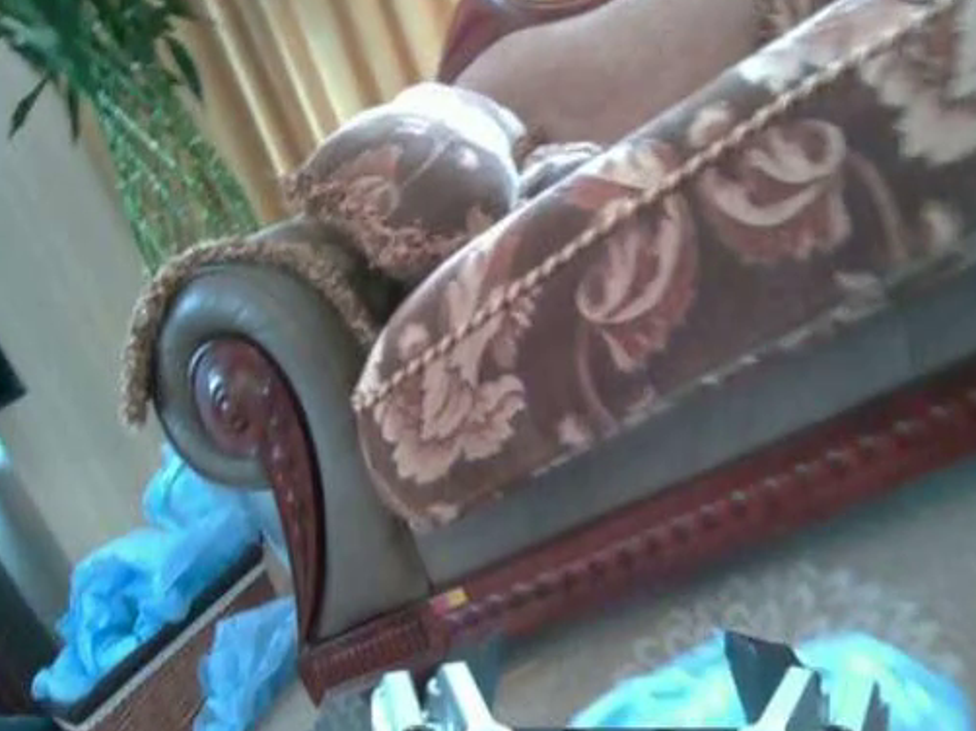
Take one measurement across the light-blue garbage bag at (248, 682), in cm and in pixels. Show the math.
Real span ≈ 15.9 cm
Opposite edges: (201, 661), (275, 694)
Span in the image = √((275 - 201)² + (694 - 661)²) = 81 px
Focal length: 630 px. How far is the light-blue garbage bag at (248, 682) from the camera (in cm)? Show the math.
Depth = focal length · real span / span in the image = 630 · 15.9 / 81 = 123.7 cm
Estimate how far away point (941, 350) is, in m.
0.707
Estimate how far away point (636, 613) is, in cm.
95.1
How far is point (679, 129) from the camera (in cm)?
65.5
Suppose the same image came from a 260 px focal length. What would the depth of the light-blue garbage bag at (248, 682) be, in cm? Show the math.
Depth = focal length · real span / span in the image = 260 · 15.9 / 81 = 51.0 cm
